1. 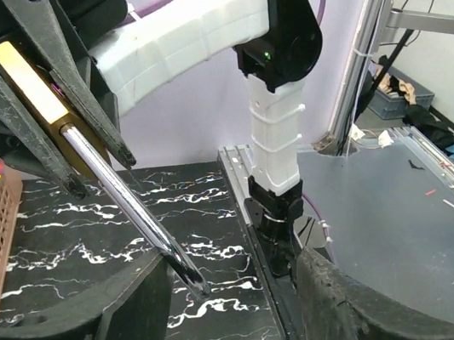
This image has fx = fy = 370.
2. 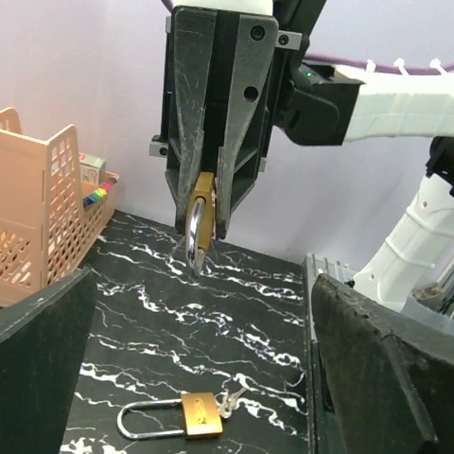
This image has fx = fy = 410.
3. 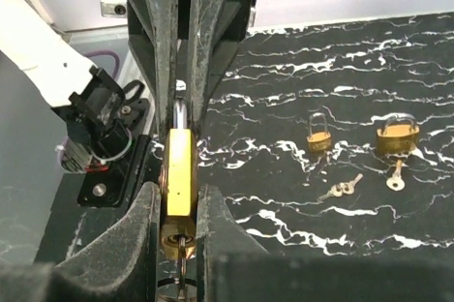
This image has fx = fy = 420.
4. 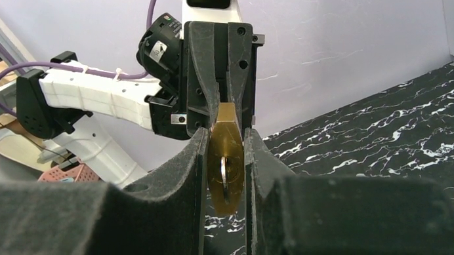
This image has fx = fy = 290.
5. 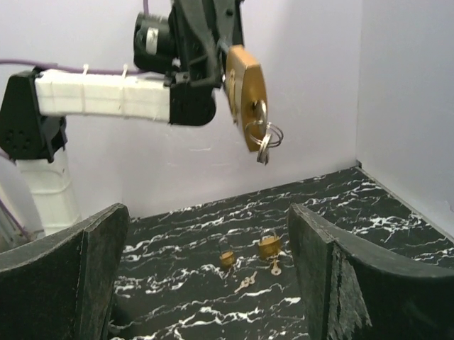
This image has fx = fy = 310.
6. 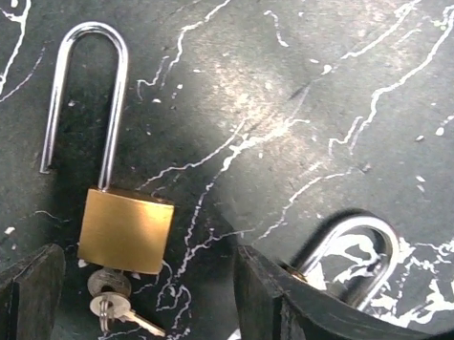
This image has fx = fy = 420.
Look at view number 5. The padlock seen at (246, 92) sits seventy-four millimetres from the gripper's fingertips.
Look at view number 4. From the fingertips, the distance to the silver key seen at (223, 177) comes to thirty-one millimetres.
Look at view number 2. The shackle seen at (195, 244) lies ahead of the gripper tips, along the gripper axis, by thirty-two millimetres.
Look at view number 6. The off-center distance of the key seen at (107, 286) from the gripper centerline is fifteen millimetres left.
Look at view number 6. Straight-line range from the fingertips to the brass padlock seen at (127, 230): thirteen millimetres.
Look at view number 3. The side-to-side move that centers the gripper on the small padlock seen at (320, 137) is one hundred fifty-nine millimetres right.
